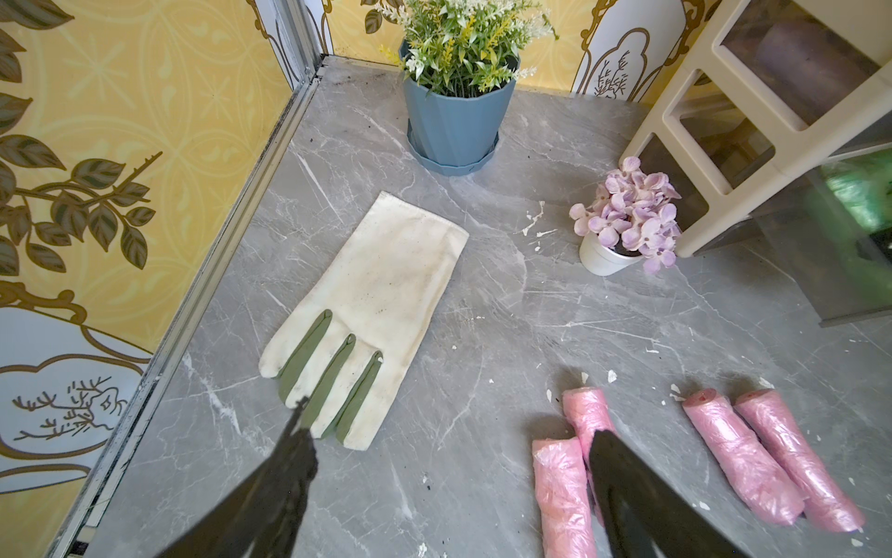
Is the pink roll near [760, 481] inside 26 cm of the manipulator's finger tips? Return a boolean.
False
